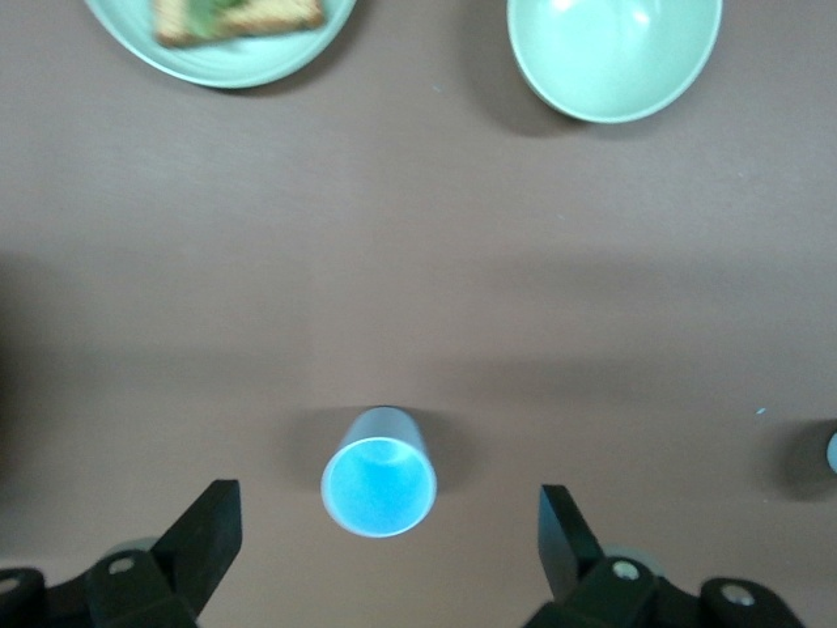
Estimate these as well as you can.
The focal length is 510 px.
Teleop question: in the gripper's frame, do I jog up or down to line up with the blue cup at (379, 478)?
Down.
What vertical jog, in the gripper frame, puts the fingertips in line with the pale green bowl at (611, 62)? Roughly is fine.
23cm up.
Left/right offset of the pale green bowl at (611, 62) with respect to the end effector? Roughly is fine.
15cm to the right.
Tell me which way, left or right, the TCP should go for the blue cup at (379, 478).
Left.
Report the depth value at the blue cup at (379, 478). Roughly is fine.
42cm.
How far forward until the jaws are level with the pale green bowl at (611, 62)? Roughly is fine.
22cm.
